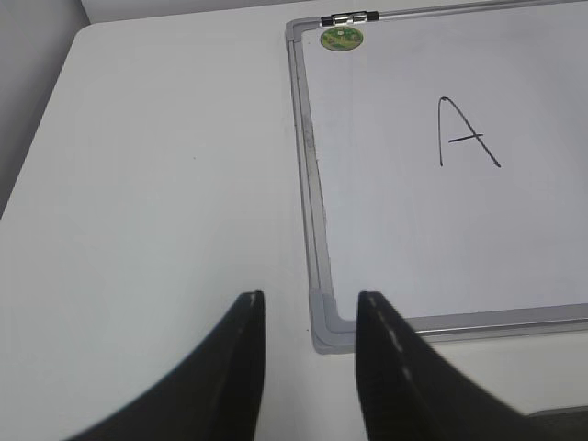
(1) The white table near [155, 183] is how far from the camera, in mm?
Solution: 452mm.
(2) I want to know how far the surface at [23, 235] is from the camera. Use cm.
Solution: 42.4cm.
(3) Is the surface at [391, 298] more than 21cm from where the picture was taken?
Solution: Yes.
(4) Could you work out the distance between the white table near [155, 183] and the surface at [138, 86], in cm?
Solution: 16.7cm.
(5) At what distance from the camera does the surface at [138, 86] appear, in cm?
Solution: 55.3cm.
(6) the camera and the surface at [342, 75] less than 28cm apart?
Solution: No.
